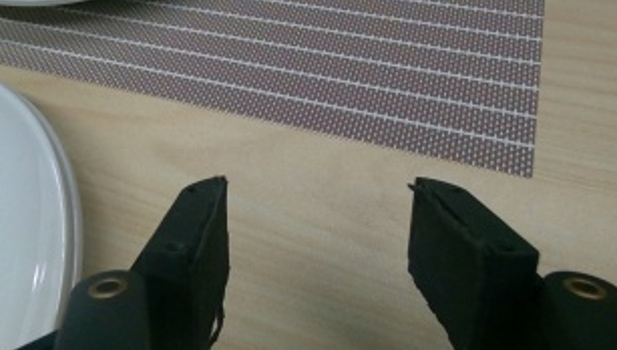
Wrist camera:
Question: Is it the case that the point at 61,232 lies farther from the camera than the point at 101,153? Write 1 for yes and 0 for no.
Answer: 0

Question: Camera distance of the point at 39,95? Answer in cm.
Answer: Around 17.8 cm

Question: Camera distance of the point at 49,35? Answer in cm.
Answer: Around 19.6 cm

Question: What is the Euclidean distance between the point at 505,31 and the point at 61,232? Answer in cm.
Answer: Around 17.9 cm

Question: What is the distance between the camera and the point at 264,29? Answer in cm.
Answer: Around 18.9 cm

Question: Depth to the point at 137,250, please. Answer in cm.
Answer: Around 14.2 cm

Question: Camera distance of the point at 505,31? Answer in cm.
Answer: Around 18.1 cm

